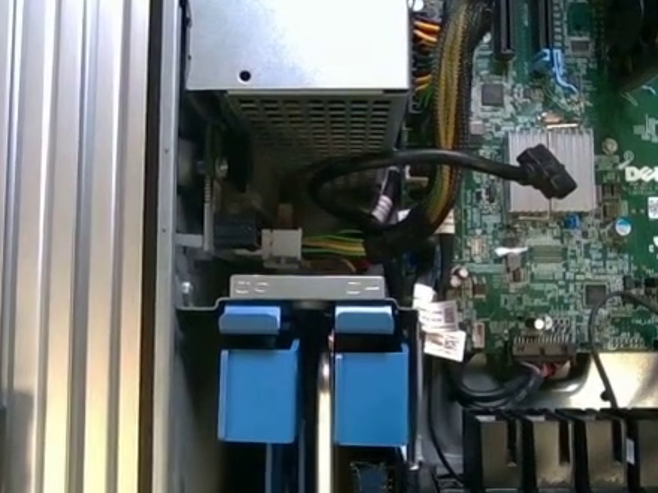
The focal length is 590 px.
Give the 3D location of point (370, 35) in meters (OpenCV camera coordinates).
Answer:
(0.012, -0.059, 0.166)

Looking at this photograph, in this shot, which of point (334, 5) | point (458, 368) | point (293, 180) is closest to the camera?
point (334, 5)

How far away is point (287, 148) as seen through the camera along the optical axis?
0.223 metres

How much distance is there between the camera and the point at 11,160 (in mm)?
344

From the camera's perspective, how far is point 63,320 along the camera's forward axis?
333mm

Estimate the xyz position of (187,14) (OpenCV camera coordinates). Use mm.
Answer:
(-40, -66, 169)

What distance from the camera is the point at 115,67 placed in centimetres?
34.9

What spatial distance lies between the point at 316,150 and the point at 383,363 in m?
0.094

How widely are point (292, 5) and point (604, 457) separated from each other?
198 millimetres

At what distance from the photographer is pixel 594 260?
0.994 ft

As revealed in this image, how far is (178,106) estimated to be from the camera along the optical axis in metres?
0.165

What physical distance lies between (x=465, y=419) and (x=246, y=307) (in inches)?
4.85

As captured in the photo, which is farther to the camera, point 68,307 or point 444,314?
point 68,307

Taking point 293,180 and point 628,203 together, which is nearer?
point 293,180

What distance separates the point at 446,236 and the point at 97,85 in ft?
0.740

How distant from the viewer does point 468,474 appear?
0.765ft

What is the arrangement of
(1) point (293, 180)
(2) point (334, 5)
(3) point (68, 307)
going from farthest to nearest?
(3) point (68, 307) → (1) point (293, 180) → (2) point (334, 5)

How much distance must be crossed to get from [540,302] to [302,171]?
0.144 m

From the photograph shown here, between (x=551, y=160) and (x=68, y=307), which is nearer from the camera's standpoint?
(x=551, y=160)

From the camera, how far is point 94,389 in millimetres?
329

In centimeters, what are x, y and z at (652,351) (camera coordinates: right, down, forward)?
(16.9, 5.5, 29.8)

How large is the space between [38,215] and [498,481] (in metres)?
0.282

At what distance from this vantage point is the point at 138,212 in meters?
0.339
